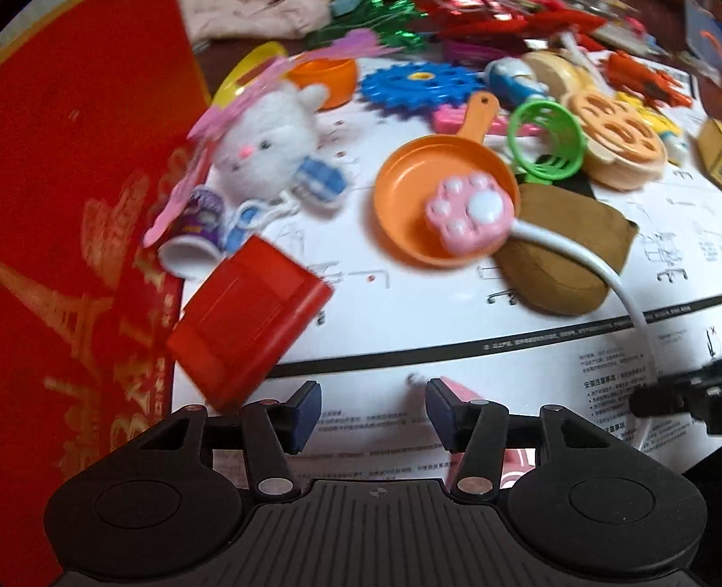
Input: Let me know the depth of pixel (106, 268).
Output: Depth: 15.0 cm.
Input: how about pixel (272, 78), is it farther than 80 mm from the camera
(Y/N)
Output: Y
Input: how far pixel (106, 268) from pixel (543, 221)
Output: Around 25.9 cm.
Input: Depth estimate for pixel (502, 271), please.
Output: I'd say 20.3 cm.
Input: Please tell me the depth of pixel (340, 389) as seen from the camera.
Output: That's 18.3 cm.
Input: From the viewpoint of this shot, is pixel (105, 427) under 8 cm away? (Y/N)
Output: N
